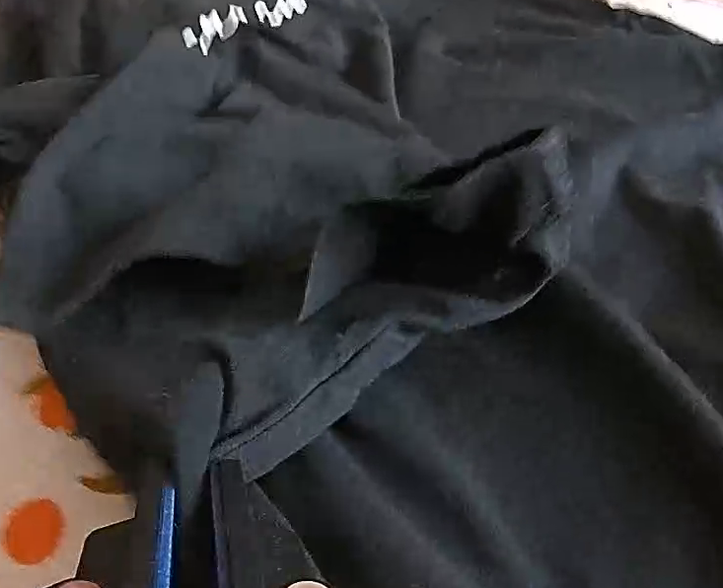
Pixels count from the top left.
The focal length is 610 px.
What's the distance to the surface at (x=678, y=222) from the camera position? 216 millimeters
how much farther is the surface at (x=78, y=183) compared to the surface at (x=331, y=466) 28 millimeters
What depth would a depth sensor at the camera report for the surface at (x=155, y=99)? 195 millimeters
From this vantage point, how far off is the surface at (x=604, y=458)? 163 millimeters
Range to the surface at (x=311, y=497)? 143 millimeters
